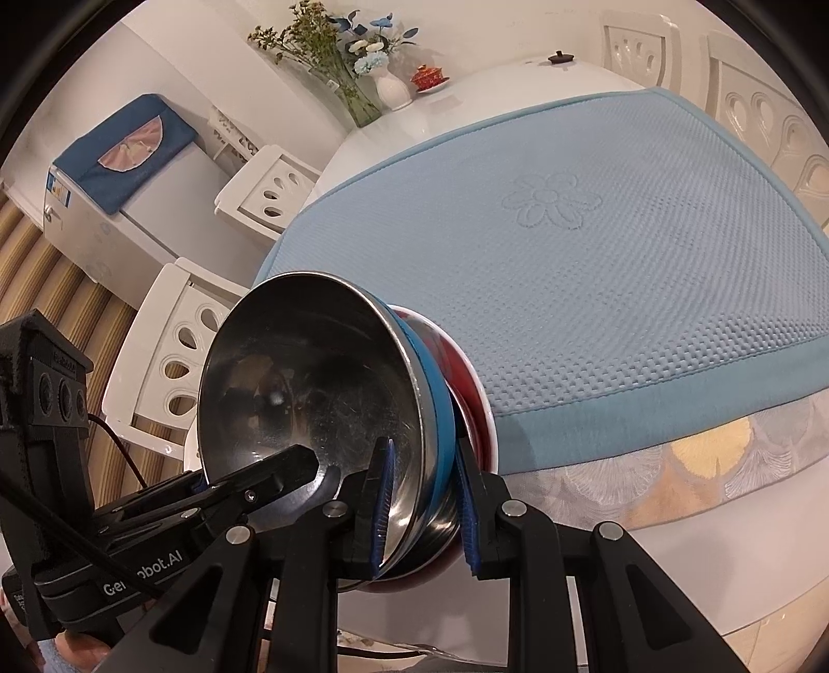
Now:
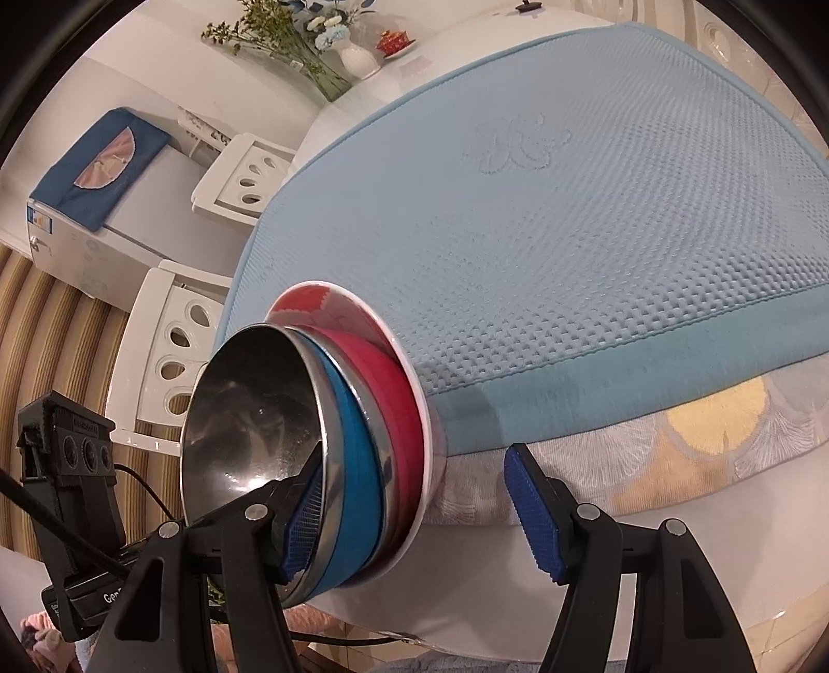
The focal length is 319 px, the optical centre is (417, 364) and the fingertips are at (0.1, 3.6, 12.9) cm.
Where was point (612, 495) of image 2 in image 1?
[625, 512]
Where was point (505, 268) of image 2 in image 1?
[541, 315]
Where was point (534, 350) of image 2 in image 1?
[566, 388]
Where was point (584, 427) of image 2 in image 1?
[604, 455]
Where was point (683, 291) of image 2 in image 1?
[688, 346]
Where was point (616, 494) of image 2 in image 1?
[628, 511]
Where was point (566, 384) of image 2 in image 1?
[591, 419]
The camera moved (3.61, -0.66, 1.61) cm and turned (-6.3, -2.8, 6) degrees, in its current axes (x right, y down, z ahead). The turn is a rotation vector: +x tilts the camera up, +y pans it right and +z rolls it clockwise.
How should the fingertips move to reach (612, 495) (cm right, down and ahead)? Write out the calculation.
In image 1: (625, 512)
Lens distortion: too large to triangulate
Depth ≈ 11.2 cm
Right of the camera ≈ 8.5 cm
Down from the camera ≈ 5.7 cm
Offset = (right, down, depth) − fingertips = (8.5, 5.7, 11.2) − (0.1, 3.6, 12.9) = (8.4, 2.1, -1.7) cm
Between the fingers? no
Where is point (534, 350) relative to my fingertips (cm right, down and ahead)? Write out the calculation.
In image 1: (566, 388)
Lens distortion: too large to triangulate
Depth ≈ 15.1 cm
Right of the camera ≈ 5.8 cm
Down from the camera ≈ -0.7 cm
Offset = (right, down, depth) − fingertips = (5.8, -0.7, 15.1) − (0.1, 3.6, 12.9) = (5.7, -4.3, 2.2) cm
Between the fingers? no
